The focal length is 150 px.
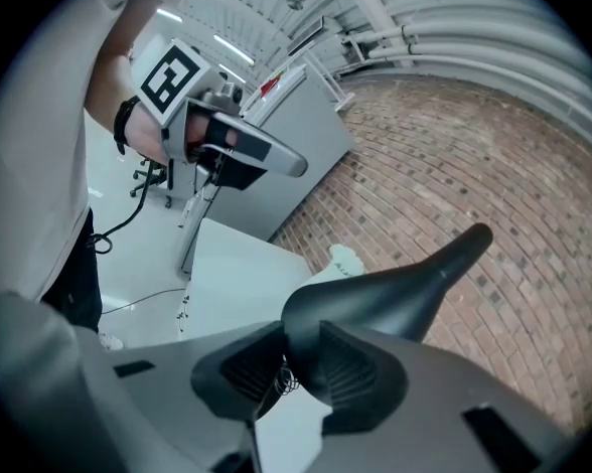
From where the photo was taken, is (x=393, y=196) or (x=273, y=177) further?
(x=273, y=177)

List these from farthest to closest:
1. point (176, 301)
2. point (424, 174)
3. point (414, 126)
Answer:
point (176, 301) > point (414, 126) > point (424, 174)

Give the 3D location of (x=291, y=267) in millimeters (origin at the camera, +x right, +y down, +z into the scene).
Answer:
(-24, 156, 759)

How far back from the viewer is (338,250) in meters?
0.457

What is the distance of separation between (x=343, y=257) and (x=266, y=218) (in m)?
0.707

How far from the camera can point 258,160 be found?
0.138 m

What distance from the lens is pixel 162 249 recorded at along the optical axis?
100.8 cm

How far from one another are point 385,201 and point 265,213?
28.22 inches

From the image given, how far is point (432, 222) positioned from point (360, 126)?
89.8 centimetres

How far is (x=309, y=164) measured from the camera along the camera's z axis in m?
0.857

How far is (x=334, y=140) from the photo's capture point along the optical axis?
79.3 centimetres

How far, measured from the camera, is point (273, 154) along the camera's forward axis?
135 mm

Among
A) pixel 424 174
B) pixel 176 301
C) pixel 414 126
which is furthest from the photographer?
pixel 176 301

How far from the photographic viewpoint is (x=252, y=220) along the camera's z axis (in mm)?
994

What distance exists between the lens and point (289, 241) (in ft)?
3.560

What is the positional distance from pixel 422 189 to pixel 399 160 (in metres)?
0.229

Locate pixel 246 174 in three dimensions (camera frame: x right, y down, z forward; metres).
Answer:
(-0.066, -0.082, 0.189)

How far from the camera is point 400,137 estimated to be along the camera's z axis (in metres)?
0.694

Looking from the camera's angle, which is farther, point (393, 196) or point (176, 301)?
point (176, 301)

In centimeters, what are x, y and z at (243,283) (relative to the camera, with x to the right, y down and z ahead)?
(-18.7, 16.3, 50.6)

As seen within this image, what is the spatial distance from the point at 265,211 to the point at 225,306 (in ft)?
2.233

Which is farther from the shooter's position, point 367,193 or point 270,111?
point 367,193

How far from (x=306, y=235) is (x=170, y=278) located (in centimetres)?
102.4
